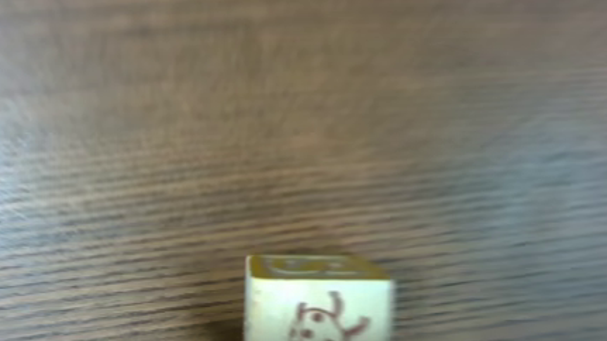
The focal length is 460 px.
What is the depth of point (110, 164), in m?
0.113
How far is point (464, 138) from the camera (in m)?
0.127
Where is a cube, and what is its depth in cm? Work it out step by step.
Position in the image: (320, 296)
Edges: (245, 339), (389, 339)
Size in pixels = 389 − 245 = 144 px
Physical size ≈ 2.9 cm
Depth = focal length × physical size ÷ size in pixels = 460 × 2.9 ÷ 144 = 9.3 cm
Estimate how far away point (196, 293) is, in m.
0.118
